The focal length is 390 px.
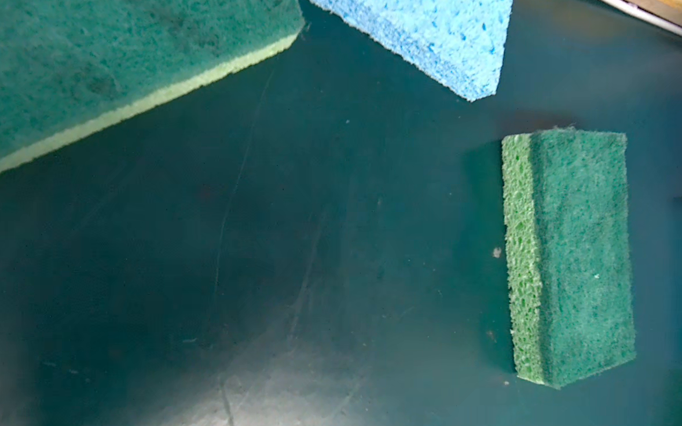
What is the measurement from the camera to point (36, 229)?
10.4 cm

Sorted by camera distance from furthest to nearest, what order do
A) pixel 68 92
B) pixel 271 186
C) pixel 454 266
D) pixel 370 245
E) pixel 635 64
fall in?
pixel 635 64 > pixel 454 266 > pixel 370 245 > pixel 271 186 > pixel 68 92

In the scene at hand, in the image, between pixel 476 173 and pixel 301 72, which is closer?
pixel 301 72

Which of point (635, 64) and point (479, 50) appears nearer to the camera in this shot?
point (479, 50)

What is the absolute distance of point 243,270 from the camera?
5.28 inches

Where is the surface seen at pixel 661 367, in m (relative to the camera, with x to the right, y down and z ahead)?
(0.208, 0.094, 0.274)

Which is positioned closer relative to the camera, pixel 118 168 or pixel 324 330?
pixel 118 168

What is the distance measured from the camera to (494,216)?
0.198m

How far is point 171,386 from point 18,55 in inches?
3.84

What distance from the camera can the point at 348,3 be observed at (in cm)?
14.6

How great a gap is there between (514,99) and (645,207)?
13.1cm

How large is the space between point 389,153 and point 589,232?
110 mm

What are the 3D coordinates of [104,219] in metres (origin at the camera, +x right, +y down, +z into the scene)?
(-0.073, 0.002, 0.113)

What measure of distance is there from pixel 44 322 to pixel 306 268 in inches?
3.30

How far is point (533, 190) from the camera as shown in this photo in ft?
0.612

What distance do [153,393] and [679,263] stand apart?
0.335 meters

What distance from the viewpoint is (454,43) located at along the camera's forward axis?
16.6 centimetres

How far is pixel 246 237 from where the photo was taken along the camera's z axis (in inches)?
5.31

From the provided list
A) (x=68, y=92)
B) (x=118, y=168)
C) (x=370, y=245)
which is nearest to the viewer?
(x=68, y=92)

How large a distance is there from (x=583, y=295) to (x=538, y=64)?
0.112 m

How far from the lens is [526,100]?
0.690 ft

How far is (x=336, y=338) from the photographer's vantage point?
0.152 metres

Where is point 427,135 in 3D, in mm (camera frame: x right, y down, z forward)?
(37, -32, 177)
